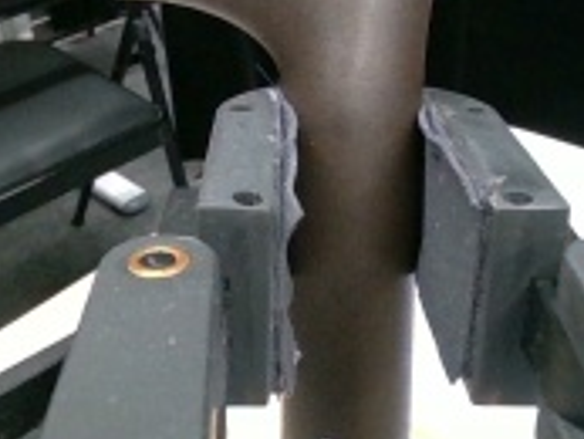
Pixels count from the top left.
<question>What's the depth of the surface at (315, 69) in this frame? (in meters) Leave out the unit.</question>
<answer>0.096</answer>
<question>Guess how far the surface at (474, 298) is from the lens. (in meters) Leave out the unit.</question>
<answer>0.083</answer>
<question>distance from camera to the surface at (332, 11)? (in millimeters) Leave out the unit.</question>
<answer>93</answer>
